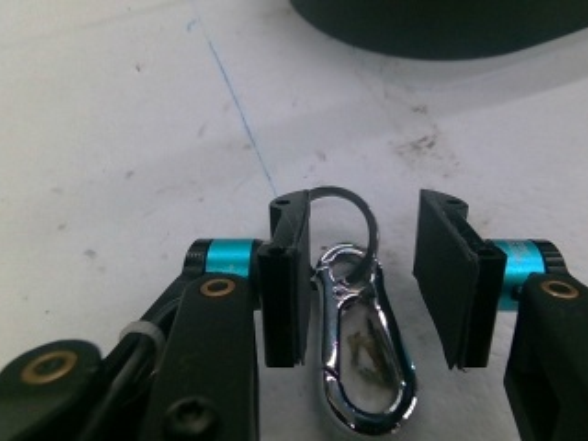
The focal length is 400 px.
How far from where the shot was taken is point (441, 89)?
0.148 metres

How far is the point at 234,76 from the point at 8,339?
4.68 inches

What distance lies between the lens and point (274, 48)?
174mm

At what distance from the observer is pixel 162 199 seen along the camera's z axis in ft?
0.455

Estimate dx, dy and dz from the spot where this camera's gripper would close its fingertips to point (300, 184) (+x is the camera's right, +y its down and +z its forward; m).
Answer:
(-0.017, -0.019, 0.022)

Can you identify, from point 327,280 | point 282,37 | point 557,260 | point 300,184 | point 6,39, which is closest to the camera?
point 557,260

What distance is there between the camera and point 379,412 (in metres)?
0.093

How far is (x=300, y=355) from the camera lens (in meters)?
0.080

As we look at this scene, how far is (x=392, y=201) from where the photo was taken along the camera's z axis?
0.125 m

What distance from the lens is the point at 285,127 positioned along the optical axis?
14.8cm

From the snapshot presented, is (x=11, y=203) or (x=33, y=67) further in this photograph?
(x=33, y=67)

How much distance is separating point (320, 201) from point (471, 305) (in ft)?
0.219

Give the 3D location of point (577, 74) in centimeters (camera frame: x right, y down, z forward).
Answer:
(10.9, -5.6, 14.3)

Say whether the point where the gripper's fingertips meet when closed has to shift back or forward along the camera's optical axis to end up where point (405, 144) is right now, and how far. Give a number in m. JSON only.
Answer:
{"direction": "forward", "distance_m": 0.024}

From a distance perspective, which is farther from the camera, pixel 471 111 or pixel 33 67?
pixel 33 67

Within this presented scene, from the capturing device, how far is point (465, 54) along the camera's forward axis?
15.3 cm

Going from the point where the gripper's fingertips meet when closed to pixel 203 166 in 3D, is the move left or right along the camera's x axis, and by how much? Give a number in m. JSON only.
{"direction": "left", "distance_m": 0.051}

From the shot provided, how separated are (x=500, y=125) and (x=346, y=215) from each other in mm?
66

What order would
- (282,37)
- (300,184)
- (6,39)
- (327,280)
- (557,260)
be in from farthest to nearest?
(6,39)
(282,37)
(300,184)
(327,280)
(557,260)

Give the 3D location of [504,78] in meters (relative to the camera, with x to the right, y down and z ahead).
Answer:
(0.081, -0.055, 0.147)

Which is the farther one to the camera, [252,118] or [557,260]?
[252,118]

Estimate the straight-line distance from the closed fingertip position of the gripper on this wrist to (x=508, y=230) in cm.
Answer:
4.5

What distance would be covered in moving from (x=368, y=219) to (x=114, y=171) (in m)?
0.092

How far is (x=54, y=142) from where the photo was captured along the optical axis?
0.528 ft

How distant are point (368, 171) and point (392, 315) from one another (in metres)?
0.054

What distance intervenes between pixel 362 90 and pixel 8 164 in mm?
136

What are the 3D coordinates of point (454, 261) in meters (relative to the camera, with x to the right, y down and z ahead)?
(0.032, 0.008, 0.076)
